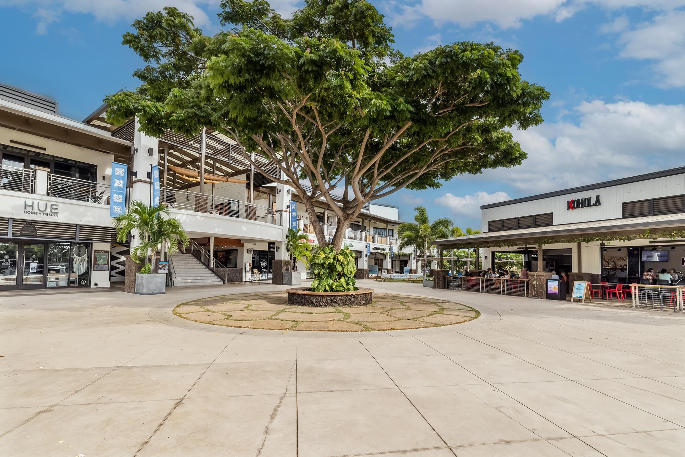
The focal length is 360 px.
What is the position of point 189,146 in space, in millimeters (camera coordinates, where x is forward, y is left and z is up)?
(22219, 9403, 5043)

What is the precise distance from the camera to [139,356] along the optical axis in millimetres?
5699

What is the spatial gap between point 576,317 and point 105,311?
1369cm

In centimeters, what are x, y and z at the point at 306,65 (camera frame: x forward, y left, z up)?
(802, 81, 362)

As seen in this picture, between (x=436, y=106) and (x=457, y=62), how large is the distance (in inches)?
78.7

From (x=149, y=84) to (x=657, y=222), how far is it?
1848cm

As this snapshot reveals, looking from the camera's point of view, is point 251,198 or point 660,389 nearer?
point 660,389

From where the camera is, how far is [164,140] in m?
20.0

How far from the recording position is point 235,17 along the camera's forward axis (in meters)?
10.9

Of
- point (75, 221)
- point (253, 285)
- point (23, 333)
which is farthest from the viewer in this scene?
point (253, 285)

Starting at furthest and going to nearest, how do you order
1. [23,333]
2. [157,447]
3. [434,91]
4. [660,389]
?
[434,91], [23,333], [660,389], [157,447]

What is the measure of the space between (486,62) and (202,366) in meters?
8.68

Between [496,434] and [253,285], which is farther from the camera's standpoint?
[253,285]

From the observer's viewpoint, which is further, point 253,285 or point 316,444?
point 253,285

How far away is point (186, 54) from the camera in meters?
12.0

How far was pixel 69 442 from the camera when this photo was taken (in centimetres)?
301

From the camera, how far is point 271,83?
8164 millimetres

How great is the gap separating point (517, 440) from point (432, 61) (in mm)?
8483

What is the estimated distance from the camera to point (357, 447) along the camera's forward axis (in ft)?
9.84

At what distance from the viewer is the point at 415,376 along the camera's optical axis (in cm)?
488

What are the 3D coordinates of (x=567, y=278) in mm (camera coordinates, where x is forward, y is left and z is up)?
(19109, -11846, -2656)

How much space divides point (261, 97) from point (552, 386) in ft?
27.2

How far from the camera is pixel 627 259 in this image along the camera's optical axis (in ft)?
60.0
